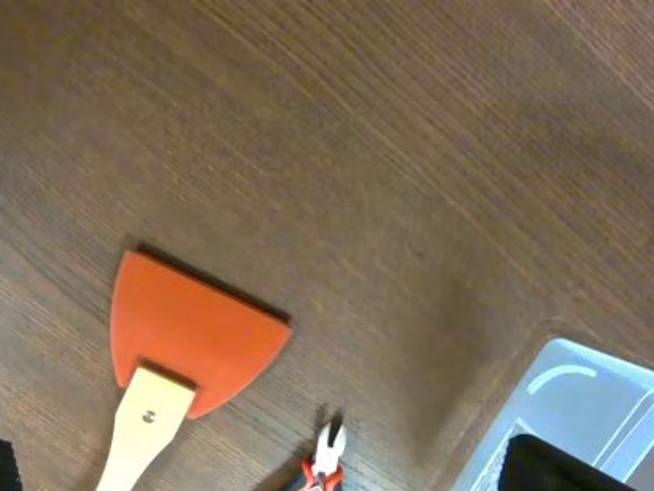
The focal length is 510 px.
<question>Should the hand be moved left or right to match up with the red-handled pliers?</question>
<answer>Right</answer>
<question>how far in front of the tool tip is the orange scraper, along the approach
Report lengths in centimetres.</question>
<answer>16.4 centimeters</answer>
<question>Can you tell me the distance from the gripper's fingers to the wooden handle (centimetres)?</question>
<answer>19.1 centimeters</answer>
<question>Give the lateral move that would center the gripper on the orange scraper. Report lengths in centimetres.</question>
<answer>Left 3.6 centimeters</answer>
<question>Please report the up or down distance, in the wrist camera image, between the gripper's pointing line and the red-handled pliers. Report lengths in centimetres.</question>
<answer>Down 14.9 centimeters</answer>
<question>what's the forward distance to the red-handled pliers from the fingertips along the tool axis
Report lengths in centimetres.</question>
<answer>14.5 centimeters</answer>
